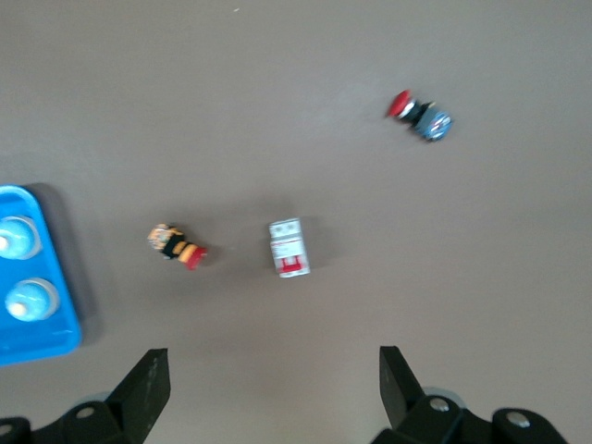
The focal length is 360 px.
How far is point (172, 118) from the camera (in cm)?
50.2
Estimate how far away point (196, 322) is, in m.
0.565
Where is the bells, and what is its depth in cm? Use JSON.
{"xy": [17, 238], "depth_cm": 50.1}
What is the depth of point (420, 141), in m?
0.504
